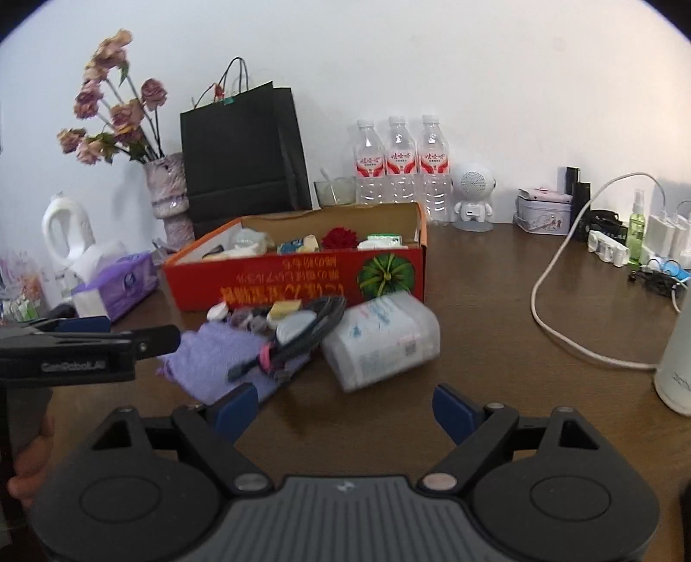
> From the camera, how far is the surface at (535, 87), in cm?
44.6 centimeters
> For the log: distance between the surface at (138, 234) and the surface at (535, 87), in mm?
1153 millimeters
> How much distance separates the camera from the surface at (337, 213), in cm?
52.3 centimeters
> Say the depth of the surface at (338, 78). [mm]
539 millimeters
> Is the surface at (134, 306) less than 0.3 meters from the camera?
Nope
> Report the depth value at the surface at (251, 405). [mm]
120 millimeters
